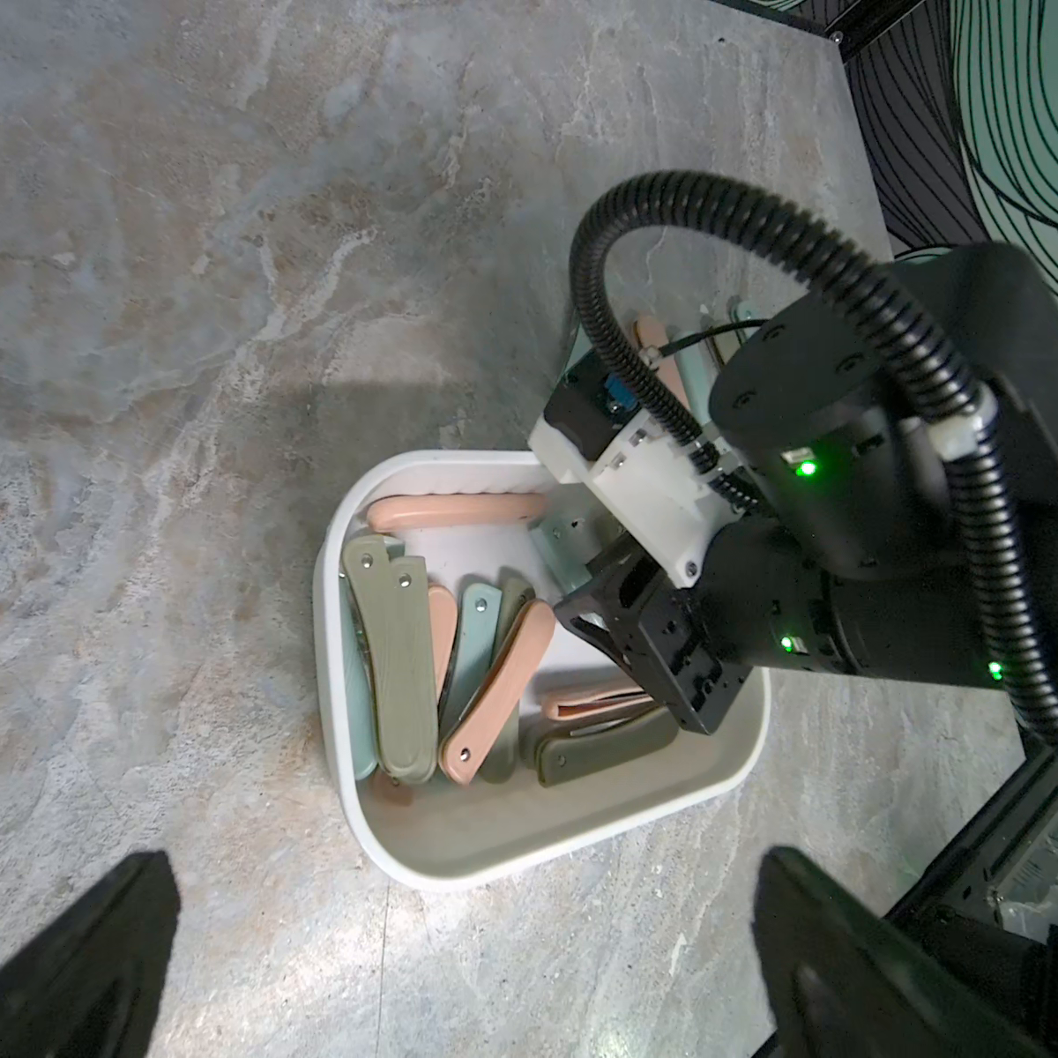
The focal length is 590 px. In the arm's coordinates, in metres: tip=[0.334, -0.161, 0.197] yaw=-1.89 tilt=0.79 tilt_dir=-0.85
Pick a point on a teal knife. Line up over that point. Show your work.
Teal knife: pixel (694, 367)
Going straight down, the gripper lands at: (262, 739)
Gap right in the image ≈ 0.280 m
Gap up in the image ≈ 0.223 m
Image right, in the arm's axes = (cos(yaw), sin(yaw)) = (cos(-1.89), sin(-1.89)) = (-0.314, -0.949)
Image up, in the arm's axes = (-sin(yaw), cos(yaw)) = (0.949, -0.314)
Move = gap right · image right + gap up · image up = 0.280 · (-0.314, -0.949) + 0.223 · (0.949, -0.314) = (0.124, -0.336) m
Goal = tip + move = (0.334, -0.161) + (0.124, -0.336) = (0.458, -0.497) m
Length of the move = √(0.124² + (-0.336)²) = 0.358 m
Lined up before the move (within 0.02 m)? 0.358 ≥ 0.02, so no
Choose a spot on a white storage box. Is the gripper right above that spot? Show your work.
White storage box: pixel (540, 853)
Going straight down, the gripper lands at: (262, 739)
Gap right in the image ≈ 0.105 m
Gap up in the image ≈ -0.042 m
Image right, in the arm's axes = (cos(yaw), sin(yaw)) = (cos(-1.89), sin(-1.89)) = (-0.314, -0.949)
Image up, in the arm's axes = (-sin(yaw), cos(yaw)) = (0.949, -0.314)
Move = gap right · image right + gap up · image up = 0.105 · (-0.314, -0.949) + (-0.042) · (0.949, -0.314) = (-0.073, -0.086) m
Goal = tip + move = (0.334, -0.161) + (-0.073, -0.086) = (0.261, -0.247) m
Length of the move = √((-0.073)² + (-0.086)²) = 0.113 m
Lined up (within 0.02 m)? 0.113 ≥ 0.02, so no
